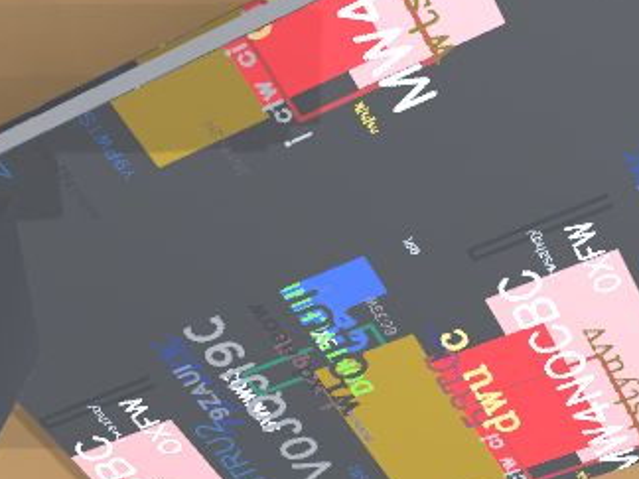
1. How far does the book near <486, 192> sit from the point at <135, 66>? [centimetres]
7.7 centimetres
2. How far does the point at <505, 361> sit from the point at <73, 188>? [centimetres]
9.9 centimetres
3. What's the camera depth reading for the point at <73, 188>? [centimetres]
21.1 centimetres
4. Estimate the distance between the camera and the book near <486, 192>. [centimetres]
20.2 centimetres
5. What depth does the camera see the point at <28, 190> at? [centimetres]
21.2 centimetres
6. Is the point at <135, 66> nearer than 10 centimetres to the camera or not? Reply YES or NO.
NO
